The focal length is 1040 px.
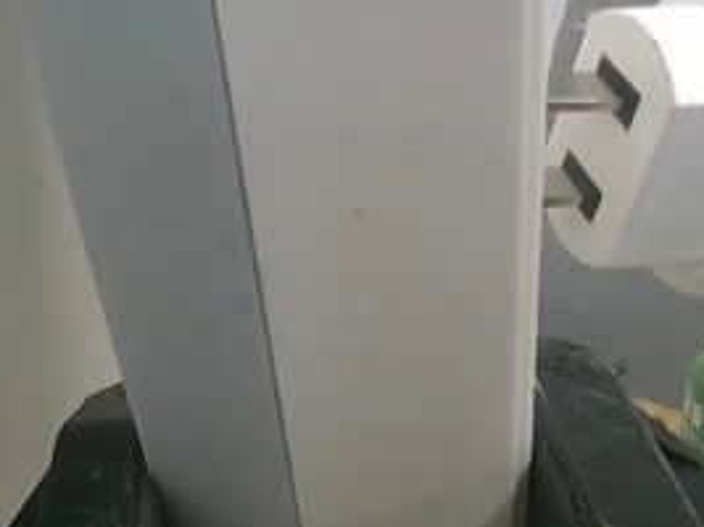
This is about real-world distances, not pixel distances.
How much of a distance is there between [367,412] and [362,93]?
21 millimetres

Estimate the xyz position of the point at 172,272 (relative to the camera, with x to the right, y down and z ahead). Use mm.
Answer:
(-11, 1, 65)

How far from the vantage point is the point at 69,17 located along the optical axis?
6.1cm

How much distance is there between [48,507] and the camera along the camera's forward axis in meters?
0.07

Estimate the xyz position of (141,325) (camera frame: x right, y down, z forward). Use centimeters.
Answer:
(-1.4, 0.4, 6.8)

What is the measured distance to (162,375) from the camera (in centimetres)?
6.9

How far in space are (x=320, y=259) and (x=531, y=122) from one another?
15 mm

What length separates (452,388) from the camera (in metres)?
0.07

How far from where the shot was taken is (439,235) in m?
0.07

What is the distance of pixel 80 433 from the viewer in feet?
0.26

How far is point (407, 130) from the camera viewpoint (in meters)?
0.06

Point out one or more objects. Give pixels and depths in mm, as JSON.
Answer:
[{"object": "power strip", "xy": [333, 230], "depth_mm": 64}]

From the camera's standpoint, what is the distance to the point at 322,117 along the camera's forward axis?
0.06 metres

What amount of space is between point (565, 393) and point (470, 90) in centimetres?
2.9
